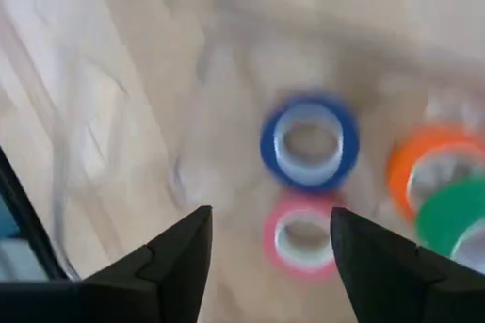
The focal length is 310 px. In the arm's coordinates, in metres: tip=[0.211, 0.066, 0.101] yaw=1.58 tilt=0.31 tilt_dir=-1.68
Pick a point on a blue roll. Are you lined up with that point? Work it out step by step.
Blue roll: at (318, 109)
Spot straight below the gripper: (311, 145)
Gap right in the image ≈ 0.005 m
Gap up in the image ≈ 0.029 m
Image right, in the arm's axes = (cos(yaw), sin(yaw)) = (cos(1.58), sin(1.58)) = (-0.009, 1.000)
Image up, in the arm's axes = (-sin(yaw), cos(yaw)) = (-1.000, -0.009)
Move = gap right * image right + gap up * image up = 0.005 * (-0.009, 1.000) + 0.029 * (-1.000, -0.009) = (-0.029, 0.005) m
Target = tip + move = (0.211, 0.066) + (-0.029, 0.005) = (0.182, 0.071) m
Distance to move = sqrt((-0.029)^2 + 0.005^2) = 0.029 m
Lined up (within 0.02 m)? 0.029 >= 0.02, so no
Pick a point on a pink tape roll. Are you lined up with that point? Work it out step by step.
Pink tape roll: at (304, 208)
Spot straight below the gripper: (311, 145)
Gap right in the image ≈ 0.000 m
Gap up in the image ≈ -0.043 m
Image right, in the arm's axes = (cos(yaw), sin(yaw)) = (cos(1.58), sin(1.58)) = (-0.009, 1.000)
Image up, in the arm's axes = (-sin(yaw), cos(yaw)) = (-1.000, -0.009)
Move = gap right * image right + gap up * image up = 0.000 * (-0.009, 1.000) + (-0.043) * (-1.000, -0.009) = (0.043, 0.000) m
Target = tip + move = (0.211, 0.066) + (0.043, 0.000) = (0.254, 0.066) m
Distance to move = sqrt(0.043^2 + 0.000^2) = 0.043 m
Lined up (within 0.02 m)? 0.043 >= 0.02, so no
